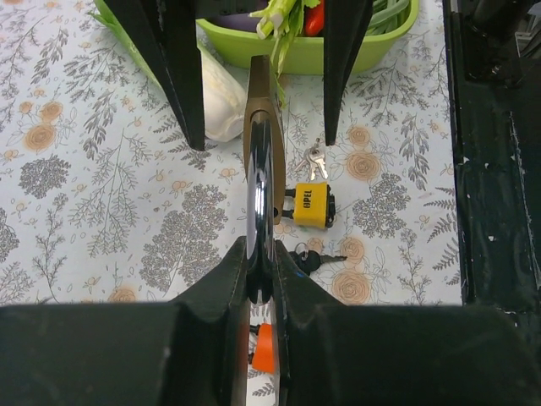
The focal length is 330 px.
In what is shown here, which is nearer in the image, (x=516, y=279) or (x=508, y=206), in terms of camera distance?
(x=516, y=279)

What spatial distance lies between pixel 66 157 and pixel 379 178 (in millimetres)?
385

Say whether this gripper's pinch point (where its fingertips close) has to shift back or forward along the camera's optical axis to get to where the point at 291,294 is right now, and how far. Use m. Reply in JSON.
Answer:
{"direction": "back", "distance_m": 0.065}

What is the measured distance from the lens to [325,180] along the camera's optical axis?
0.390 m

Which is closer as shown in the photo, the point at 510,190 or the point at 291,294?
the point at 291,294

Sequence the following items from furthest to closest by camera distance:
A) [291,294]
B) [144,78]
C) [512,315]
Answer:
1. [144,78]
2. [512,315]
3. [291,294]

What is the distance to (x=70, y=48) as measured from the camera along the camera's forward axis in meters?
0.482

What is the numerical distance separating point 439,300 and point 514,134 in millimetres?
238

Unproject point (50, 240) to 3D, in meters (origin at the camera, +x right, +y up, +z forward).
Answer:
(-0.242, -0.039, 0.371)

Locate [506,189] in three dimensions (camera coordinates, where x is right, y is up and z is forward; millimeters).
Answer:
(283, 20, 381)

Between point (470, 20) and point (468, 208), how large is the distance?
288mm

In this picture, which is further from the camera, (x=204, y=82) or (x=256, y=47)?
(x=256, y=47)

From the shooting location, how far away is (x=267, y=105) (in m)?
0.124

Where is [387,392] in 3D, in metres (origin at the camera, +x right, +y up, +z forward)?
(0.011, -0.016, 0.029)

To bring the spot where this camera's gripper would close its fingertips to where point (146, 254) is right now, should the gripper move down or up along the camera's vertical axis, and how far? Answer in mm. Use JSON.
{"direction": "down", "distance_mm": 35}

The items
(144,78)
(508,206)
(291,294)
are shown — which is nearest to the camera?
(291,294)

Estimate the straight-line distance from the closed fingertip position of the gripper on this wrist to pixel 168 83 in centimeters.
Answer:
9.1

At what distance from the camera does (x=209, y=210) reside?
0.380 m

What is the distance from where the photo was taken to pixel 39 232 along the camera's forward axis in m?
0.375

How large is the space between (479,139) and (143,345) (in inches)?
18.81

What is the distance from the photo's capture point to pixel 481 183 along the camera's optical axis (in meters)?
0.386

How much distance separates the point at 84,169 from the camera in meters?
0.404

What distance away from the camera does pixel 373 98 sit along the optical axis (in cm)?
43.3

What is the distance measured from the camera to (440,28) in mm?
477

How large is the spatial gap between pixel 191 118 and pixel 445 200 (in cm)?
31.8

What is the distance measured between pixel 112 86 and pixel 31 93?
11.2 cm

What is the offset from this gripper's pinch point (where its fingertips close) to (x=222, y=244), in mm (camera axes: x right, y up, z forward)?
(-44, -24, 215)
